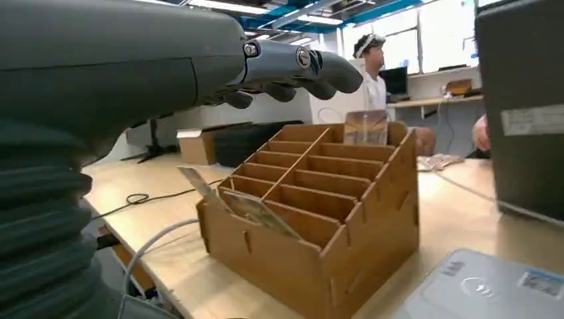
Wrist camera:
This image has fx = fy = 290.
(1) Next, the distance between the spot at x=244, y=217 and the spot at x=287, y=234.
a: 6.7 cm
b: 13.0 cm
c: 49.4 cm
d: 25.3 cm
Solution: a
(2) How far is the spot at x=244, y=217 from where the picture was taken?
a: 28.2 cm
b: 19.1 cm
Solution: a
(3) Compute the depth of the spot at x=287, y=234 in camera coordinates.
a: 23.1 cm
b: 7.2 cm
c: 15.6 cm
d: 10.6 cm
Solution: a
